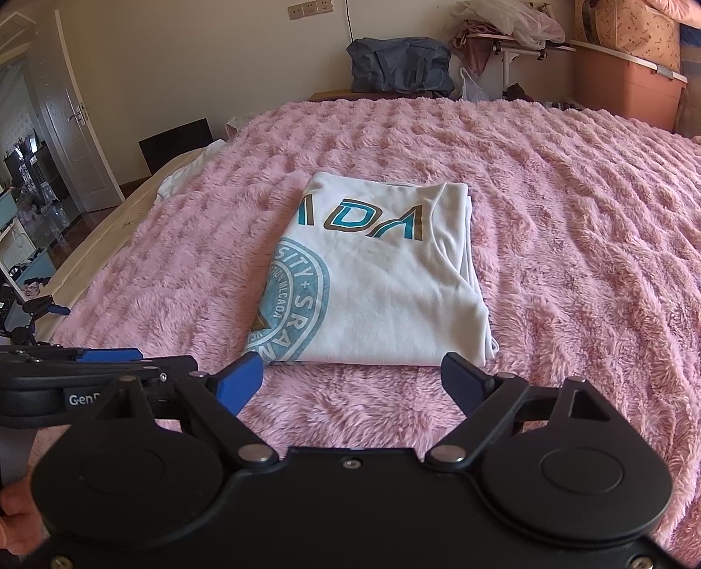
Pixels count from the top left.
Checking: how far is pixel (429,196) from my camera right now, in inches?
Roughly 16.8 in
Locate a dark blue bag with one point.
(401,65)
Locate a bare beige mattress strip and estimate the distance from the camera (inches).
(100,235), 30.4 in
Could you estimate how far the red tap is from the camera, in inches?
I can't spot any red tap.
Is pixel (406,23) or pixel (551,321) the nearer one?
Pixel (551,321)
